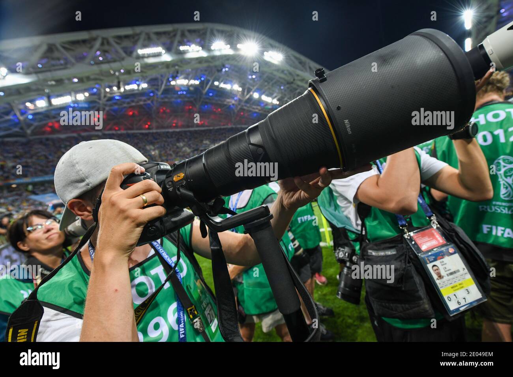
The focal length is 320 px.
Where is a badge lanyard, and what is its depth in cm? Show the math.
Location: (443, 259)
Opposite edges: (377, 160), (469, 307)
Span in the image = sqrt((469 - 377)^2 + (307 - 160)^2) = 173 px
Physical span ≈ 43.1 cm
Depth = focal length * physical span / span in the image = 320 * 43.1 / 173 = 79.7 cm
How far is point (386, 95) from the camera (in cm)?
50.6
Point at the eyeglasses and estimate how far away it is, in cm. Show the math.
Location: (41, 225)
Opposite edges: (27, 230), (57, 219)
Span in the image = sqrt((57 - 27)^2 + (230 - 219)^2) = 32 px
Physical span ≈ 14.5 cm
Depth = focal length * physical span / span in the image = 320 * 14.5 / 32 = 145.0 cm
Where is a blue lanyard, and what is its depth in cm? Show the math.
Location: (179, 278)
Opposite edges: (90, 241), (186, 340)
Span in the image = sqrt((186 - 90)^2 + (340 - 241)^2) = 138 px
Physical span ≈ 29.5 cm
Depth = focal length * physical span / span in the image = 320 * 29.5 / 138 = 68.4 cm
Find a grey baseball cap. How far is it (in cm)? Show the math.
Location: (89, 170)
Opposite edges: (57, 194), (122, 142)
Span in the image = sqrt((122 - 57)^2 + (194 - 142)^2) = 83 px
Physical span ≈ 17.4 cm
Depth = focal length * physical span / span in the image = 320 * 17.4 / 83 = 67.1 cm
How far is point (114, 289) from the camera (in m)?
0.509
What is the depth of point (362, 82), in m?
0.520
